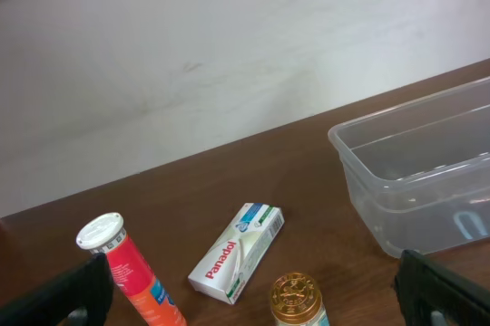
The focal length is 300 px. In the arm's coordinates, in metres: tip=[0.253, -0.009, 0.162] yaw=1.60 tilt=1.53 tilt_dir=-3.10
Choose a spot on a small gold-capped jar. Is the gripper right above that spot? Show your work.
Small gold-capped jar: pixel (297, 304)
Where the gripper would land: below the image
Error right in the image ≈ -0.002 m
Error up in the image ≈ 0.066 m
Image right, in the arm's axes = (cos(yaw), sin(yaw)) = (cos(1.60), sin(1.60)) = (-0.029, 1.000)
Image up, in the arm's axes = (-sin(yaw), cos(yaw)) = (-1.000, -0.029)
Move = error right × image right + error up × image up = -0.002 × (-0.029, 1.000) + 0.066 × (-1.000, -0.029) = (-0.066, -0.004) m
Goal = tip + move = (0.253, -0.009) + (-0.066, -0.004) = (0.187, -0.013) m
Distance to move = √((-0.066)² + (-0.004)²) = 0.066 m
Lined up (within 0.02 m)? 0.066 ≥ 0.02, so no
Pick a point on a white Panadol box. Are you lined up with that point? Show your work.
White Panadol box: pixel (220, 275)
Where the gripper would land: below the image
Error right in the image ≈ -0.076 m
Error up in the image ≈ 0.131 m
Image right, in the arm's axes = (cos(yaw), sin(yaw)) = (cos(1.60), sin(1.60)) = (-0.029, 1.000)
Image up, in the arm's axes = (-sin(yaw), cos(yaw)) = (-1.000, -0.029)
Move = error right × image right + error up × image up = -0.076 × (-0.029, 1.000) + 0.131 × (-1.000, -0.029) = (-0.129, -0.080) m
Goal = tip + move = (0.253, -0.009) + (-0.129, -0.080) = (0.124, -0.089) m
Distance to move = √((-0.129)² + (-0.080)²) = 0.152 m
Lined up (within 0.02 m)? 0.152 ≥ 0.02, so no
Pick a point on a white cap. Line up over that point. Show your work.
White cap: pixel (99, 231)
Where the gripper would land: below the image
Error right in the image ≈ -0.121 m
Error up in the image ≈ 0.087 m
Image right, in the arm's axes = (cos(yaw), sin(yaw)) = (cos(1.60), sin(1.60)) = (-0.029, 1.000)
Image up, in the arm's axes = (-sin(yaw), cos(yaw)) = (-1.000, -0.029)
Move = error right × image right + error up × image up = -0.121 × (-0.029, 1.000) + 0.087 × (-1.000, -0.029) = (-0.083, -0.124) m
Goal = tip + move = (0.253, -0.009) + (-0.083, -0.124) = (0.170, -0.133) m
Distance to move = √((-0.083)² + (-0.124)²) = 0.149 m
Already lined up (within 0.02 m)? 0.149 ≥ 0.02, so no
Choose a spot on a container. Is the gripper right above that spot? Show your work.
Container: pixel (444, 154)
Where the gripper would land: below the image
Error right in the image ≈ 0.196 m
Error up in the image ≈ 0.250 m
Image right, in the arm's axes = (cos(yaw), sin(yaw)) = (cos(1.60), sin(1.60)) = (-0.029, 1.000)
Image up, in the arm's axes = (-sin(yaw), cos(yaw)) = (-1.000, -0.029)
Move = error right × image right + error up × image up = 0.196 × (-0.029, 1.000) + 0.250 × (-1.000, -0.029) = (-0.256, 0.189) m
Goal = tip + move = (0.253, -0.009) + (-0.256, 0.189) = (-0.003, 0.180) m
Distance to move = √((-0.256)² + 0.189²) = 0.318 m
Lined up (within 0.02 m)? 0.318 ≥ 0.02, so no
